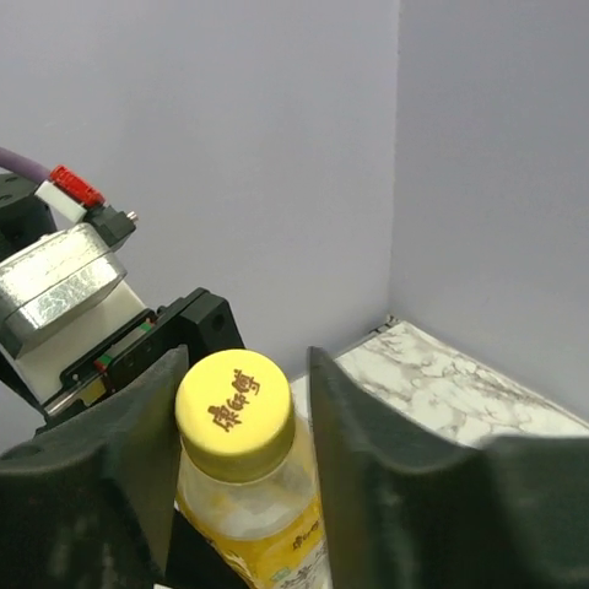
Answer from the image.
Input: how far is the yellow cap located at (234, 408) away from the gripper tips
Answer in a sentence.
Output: The yellow cap located at (234, 408) sits 3.4 centimetres from the gripper's fingertips.
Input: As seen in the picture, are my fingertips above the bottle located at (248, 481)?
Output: Yes.
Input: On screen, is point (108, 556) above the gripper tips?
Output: No.
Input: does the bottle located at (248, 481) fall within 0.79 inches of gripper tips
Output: No.
